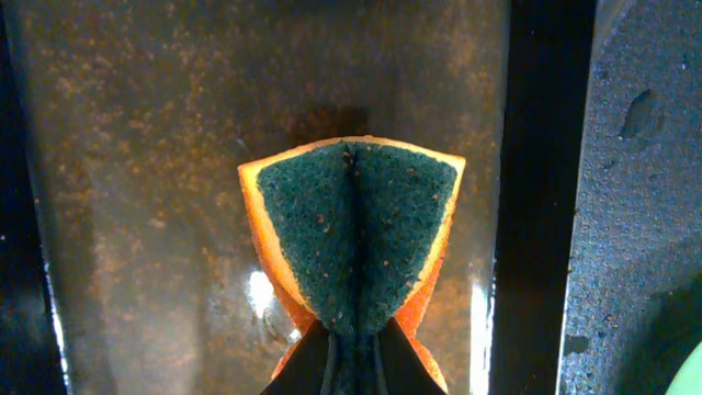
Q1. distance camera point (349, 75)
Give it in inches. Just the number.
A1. 5.1

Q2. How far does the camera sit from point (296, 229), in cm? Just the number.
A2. 8.5

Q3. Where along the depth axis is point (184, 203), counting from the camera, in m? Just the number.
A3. 0.133

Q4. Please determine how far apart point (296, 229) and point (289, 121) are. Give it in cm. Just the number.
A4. 5.9

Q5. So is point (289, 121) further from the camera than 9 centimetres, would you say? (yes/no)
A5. Yes.

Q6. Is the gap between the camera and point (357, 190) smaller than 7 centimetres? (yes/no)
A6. No.

